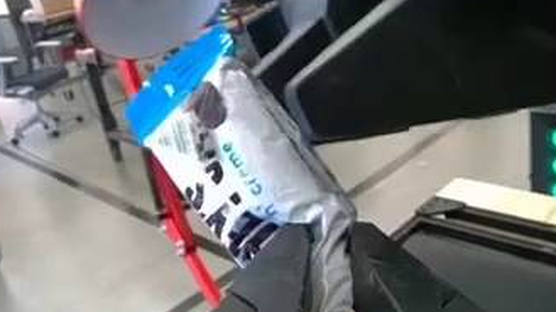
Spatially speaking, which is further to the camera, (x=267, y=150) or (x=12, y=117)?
(x=12, y=117)

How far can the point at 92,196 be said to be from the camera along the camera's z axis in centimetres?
373.2

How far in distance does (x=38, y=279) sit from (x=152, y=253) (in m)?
0.603

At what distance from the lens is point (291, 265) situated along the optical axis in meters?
0.084

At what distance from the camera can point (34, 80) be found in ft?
15.757

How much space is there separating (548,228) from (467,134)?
2.944 meters

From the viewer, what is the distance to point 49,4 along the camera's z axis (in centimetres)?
479.8

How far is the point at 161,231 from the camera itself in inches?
120.73

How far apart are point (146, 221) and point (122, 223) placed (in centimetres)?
15.3

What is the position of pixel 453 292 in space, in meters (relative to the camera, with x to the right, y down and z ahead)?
(0.024, 0.019, 0.074)

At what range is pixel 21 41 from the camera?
15.774 feet

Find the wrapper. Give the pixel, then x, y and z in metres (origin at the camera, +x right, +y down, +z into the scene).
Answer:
[223, 162], at (-0.011, 0.001, 0.114)

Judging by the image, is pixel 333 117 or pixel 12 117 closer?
pixel 333 117

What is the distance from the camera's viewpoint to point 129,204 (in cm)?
347.0

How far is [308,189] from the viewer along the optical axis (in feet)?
0.358

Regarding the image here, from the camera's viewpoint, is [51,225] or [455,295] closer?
[455,295]

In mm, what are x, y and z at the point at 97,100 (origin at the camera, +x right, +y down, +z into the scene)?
(-1464, -450, 4424)

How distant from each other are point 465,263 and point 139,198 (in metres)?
3.020
